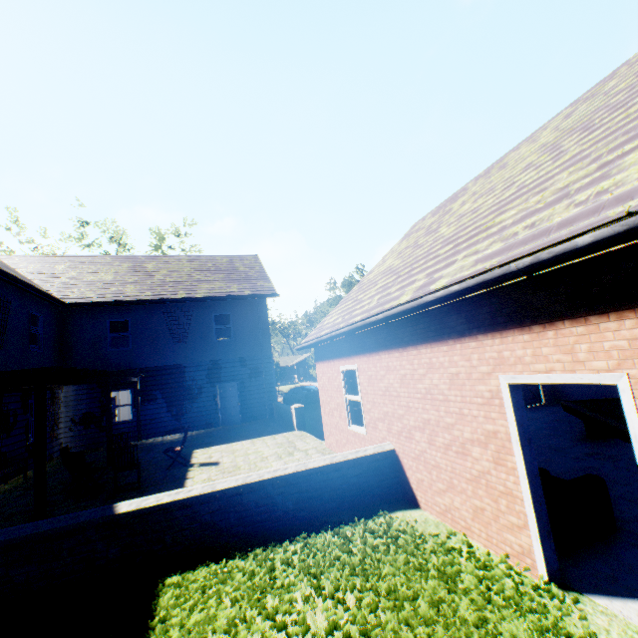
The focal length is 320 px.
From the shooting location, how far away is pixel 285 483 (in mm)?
5383

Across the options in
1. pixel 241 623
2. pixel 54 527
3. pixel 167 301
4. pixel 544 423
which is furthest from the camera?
pixel 167 301

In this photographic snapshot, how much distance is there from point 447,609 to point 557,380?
248 centimetres

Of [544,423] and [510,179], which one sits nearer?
[510,179]

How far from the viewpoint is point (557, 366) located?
3.13 meters

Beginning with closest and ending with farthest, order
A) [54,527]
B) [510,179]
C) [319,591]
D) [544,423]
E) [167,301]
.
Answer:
[319,591] → [54,527] → [510,179] → [544,423] → [167,301]

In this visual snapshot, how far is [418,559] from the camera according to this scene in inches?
154

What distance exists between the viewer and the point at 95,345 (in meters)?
15.6

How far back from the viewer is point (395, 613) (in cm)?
312

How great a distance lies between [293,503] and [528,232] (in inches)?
205

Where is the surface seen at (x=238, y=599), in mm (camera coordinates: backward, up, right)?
(-3611, -3177, -908)

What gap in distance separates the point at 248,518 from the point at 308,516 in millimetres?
1004

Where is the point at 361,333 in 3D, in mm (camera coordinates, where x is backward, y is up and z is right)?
(-7094, -321, 942)

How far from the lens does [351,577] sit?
375 cm

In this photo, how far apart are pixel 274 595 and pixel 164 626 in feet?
3.80

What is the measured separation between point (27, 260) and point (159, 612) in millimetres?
23116

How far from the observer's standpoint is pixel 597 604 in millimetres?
3119

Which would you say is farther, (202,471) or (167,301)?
(167,301)

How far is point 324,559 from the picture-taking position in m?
4.18

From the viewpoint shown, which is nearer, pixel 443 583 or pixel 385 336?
pixel 443 583

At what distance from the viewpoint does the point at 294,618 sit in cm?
324

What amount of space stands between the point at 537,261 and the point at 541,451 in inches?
270

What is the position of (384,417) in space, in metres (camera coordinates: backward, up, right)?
(-6.39, -1.97, 1.31)
